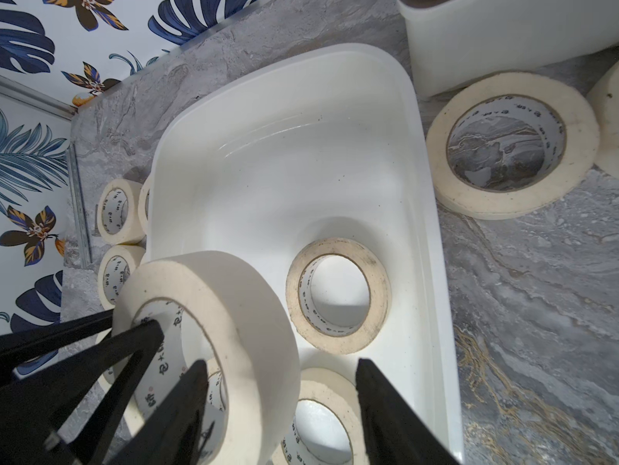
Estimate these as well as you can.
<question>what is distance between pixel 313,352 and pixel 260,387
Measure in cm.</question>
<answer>22.6 centimeters.</answer>
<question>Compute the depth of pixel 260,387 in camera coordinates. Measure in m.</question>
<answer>0.110 meters.</answer>
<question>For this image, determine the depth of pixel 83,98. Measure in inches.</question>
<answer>24.1 inches.</answer>
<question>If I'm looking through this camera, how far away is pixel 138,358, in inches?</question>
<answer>5.5 inches.</answer>
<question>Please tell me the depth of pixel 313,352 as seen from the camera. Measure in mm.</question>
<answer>321 millimeters.</answer>
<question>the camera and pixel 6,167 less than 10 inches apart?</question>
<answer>No.</answer>
